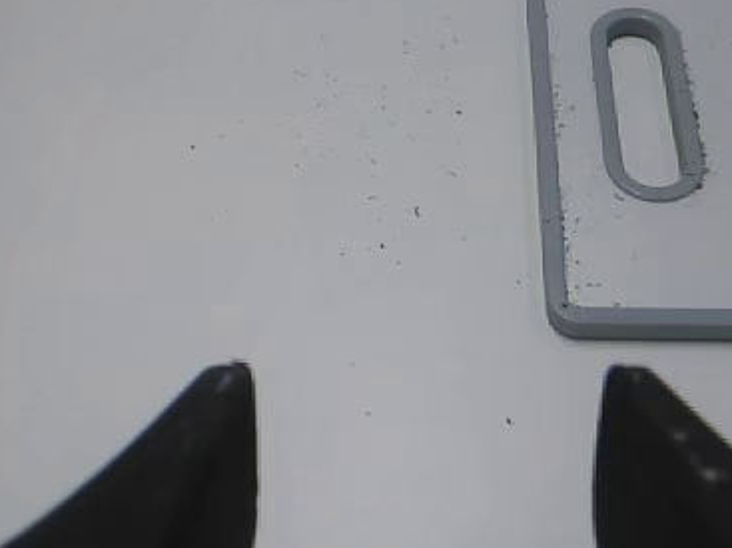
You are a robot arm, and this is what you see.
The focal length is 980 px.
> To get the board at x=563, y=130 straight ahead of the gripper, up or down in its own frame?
Move down.
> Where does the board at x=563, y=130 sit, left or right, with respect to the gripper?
Going by the photo, right.
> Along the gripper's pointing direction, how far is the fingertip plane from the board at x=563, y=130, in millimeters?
303 millimeters in the pointing direction.
